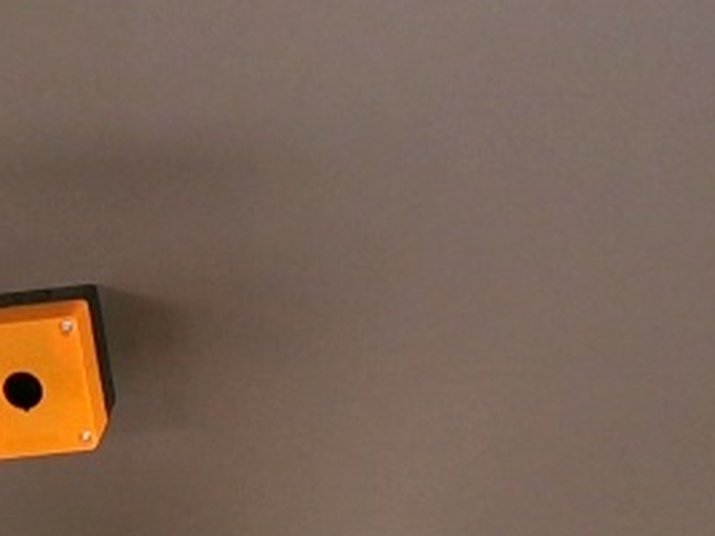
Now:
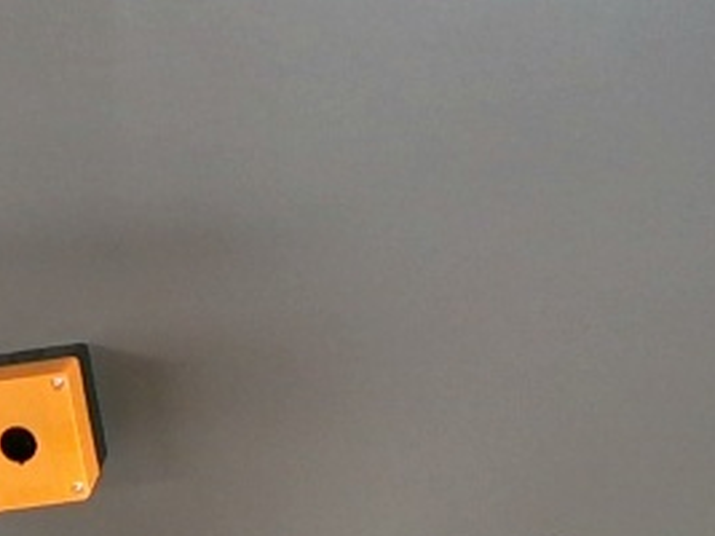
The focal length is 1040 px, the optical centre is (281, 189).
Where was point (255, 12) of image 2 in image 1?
out of view
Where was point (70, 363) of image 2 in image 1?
[79, 306]
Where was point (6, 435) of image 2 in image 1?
[10, 380]
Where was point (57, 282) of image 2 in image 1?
[66, 220]
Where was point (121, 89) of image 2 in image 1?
[139, 16]
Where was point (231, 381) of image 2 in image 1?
[248, 330]
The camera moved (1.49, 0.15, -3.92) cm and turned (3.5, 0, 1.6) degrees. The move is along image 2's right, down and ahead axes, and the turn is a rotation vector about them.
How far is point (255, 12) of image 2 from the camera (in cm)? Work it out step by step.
Match in image 1: out of view, so can't triangulate
Depth ≈ 62.0 cm
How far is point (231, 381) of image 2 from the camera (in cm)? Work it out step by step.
Match in image 1: (248, 330)
Lens distortion: small
Corrected for the turn = (248, 330) rotated by (-3.5, 0, -1.6) degrees = (253, 396)
Disparity in x = 253 − 231 = 22 px
Pixels from centre = 253 − 281 = -28 px
Depth = (focal length × move right − pixels from centre × move ahead) ÷ disparity = (1040 × 1.49 − (-28) × (-3.92)) ÷ 22 = (1549.6 − 109.76) ÷ 22 = 1439.84 ÷ 22 = 65.4 cm
